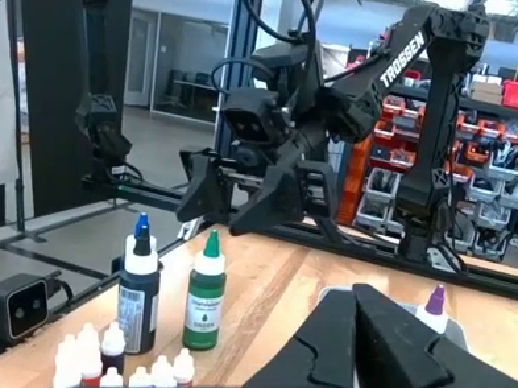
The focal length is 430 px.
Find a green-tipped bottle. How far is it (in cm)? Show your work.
Position in the image: (207, 283)
Edges: (198, 350), (214, 230)
Span in pixels = √((214 − 198)² + (350 − 230)²) = 121 px
Actual span ≈ 12.0 cm
Distance from the camera = focal length × actual span ÷ span in pixels = 430 × 12.0 ÷ 121 = 42.6 cm
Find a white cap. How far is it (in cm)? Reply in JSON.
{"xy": [140, 376], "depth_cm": 31.1}
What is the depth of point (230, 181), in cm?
45.4
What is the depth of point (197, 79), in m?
4.441
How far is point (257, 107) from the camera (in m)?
0.396
